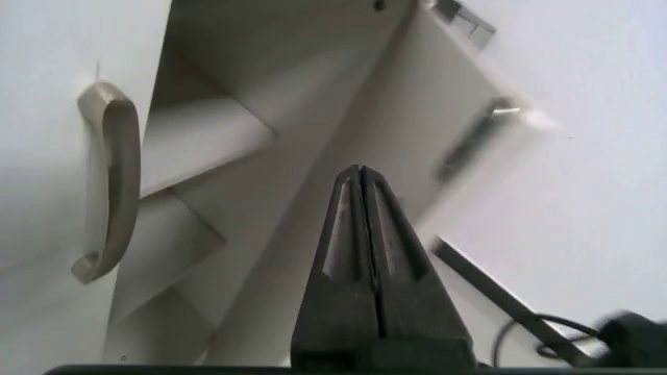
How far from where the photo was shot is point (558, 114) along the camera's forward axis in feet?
2.856

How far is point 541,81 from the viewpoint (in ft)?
2.759

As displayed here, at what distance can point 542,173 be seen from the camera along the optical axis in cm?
96.8

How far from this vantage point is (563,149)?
910mm

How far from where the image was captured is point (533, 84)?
2.831ft

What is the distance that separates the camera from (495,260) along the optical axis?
85.6 cm

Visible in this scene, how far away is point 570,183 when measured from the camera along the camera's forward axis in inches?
35.27

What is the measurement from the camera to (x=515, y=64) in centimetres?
84.8
